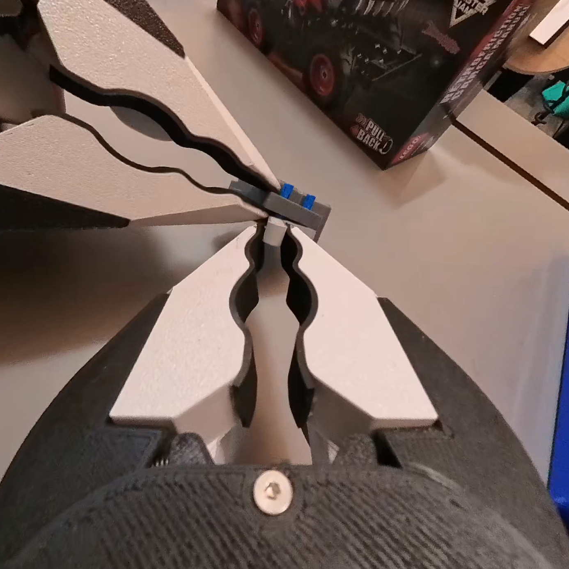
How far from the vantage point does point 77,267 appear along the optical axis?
160mm

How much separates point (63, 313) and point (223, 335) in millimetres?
109

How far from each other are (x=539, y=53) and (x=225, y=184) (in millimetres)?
312

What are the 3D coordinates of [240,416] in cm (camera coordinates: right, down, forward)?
(-1.1, 3.1, 7.9)

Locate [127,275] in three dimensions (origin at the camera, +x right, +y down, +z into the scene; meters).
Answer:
(-0.082, -0.005, 0.168)

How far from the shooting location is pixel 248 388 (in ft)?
0.25

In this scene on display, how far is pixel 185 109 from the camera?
0.373ft

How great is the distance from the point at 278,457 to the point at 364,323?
9.8cm

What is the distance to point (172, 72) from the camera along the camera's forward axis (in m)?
0.11

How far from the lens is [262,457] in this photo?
15.1cm

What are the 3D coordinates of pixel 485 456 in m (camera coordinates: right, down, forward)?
(0.035, 0.030, 0.062)

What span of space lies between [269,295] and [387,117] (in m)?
0.19

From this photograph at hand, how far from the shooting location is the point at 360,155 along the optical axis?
0.29 metres

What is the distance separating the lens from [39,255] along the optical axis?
0.16 m

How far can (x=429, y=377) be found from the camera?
2.92 inches

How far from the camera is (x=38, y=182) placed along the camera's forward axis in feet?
0.32
